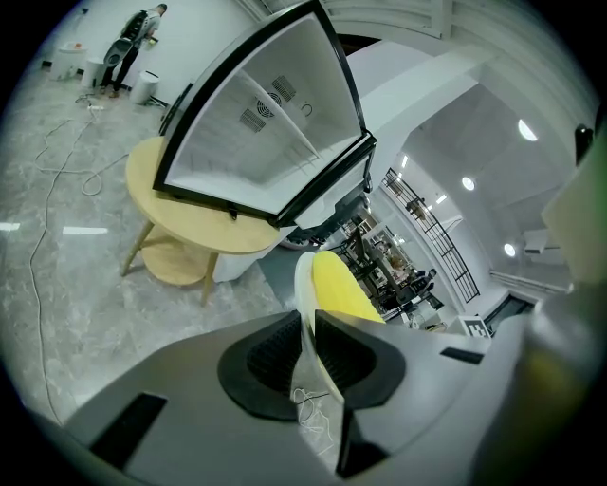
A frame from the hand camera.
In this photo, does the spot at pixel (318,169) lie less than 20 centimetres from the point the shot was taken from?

No

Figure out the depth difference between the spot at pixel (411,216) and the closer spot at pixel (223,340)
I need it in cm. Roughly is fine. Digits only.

483

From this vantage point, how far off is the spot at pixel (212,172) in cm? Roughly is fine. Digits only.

36

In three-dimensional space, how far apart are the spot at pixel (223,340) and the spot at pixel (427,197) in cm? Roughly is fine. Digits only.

704

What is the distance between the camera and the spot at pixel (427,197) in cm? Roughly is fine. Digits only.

465

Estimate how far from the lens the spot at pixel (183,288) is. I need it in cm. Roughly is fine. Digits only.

72

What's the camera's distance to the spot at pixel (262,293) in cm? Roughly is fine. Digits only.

98

